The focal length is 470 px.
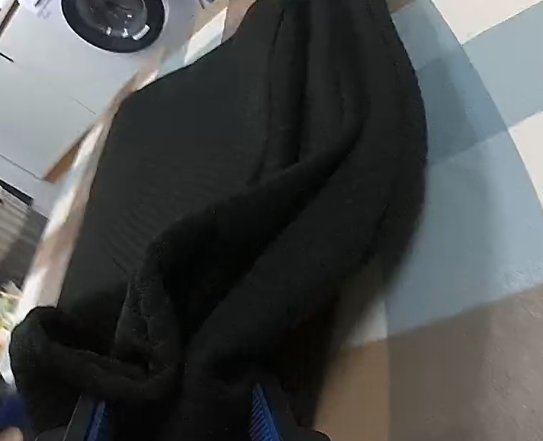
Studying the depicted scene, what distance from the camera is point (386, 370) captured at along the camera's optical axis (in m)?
0.151

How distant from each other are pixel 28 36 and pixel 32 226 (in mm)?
1281

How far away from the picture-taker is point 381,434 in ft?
0.453

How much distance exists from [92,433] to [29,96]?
3.126 metres

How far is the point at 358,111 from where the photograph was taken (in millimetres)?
190

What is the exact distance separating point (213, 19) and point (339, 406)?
0.503 m

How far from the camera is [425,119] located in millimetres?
197

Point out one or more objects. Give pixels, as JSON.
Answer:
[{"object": "garment", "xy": [271, 180]}]

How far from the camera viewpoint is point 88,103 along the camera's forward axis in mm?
2757

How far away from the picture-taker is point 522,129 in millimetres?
164

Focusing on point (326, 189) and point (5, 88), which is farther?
point (5, 88)

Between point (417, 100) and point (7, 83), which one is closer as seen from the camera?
point (417, 100)

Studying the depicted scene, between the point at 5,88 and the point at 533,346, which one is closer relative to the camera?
the point at 533,346

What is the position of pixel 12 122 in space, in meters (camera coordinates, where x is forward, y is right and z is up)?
(2.858, -1.750, 0.736)

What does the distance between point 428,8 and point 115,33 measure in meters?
2.325

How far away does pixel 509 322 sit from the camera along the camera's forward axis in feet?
0.431

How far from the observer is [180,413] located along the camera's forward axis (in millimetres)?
114

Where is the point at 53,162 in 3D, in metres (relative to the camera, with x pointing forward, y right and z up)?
(3.161, -1.572, 0.458)
